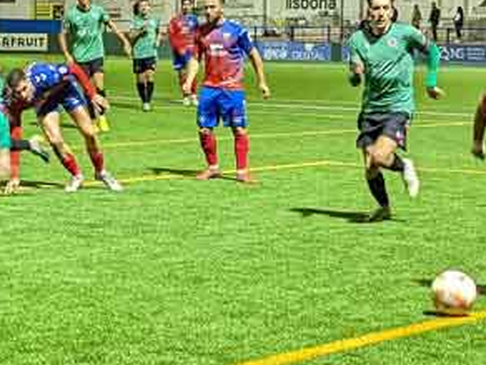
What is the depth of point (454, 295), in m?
9.266
